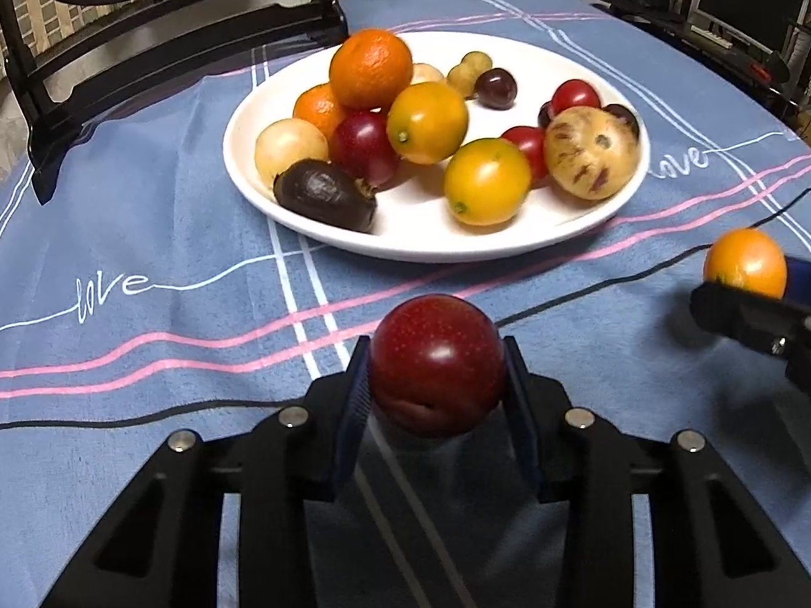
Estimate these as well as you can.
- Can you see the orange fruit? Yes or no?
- yes
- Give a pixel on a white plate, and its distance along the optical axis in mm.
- (x=435, y=245), 134 millimeters
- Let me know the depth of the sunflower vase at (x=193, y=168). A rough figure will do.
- I can't spot any sunflower vase.
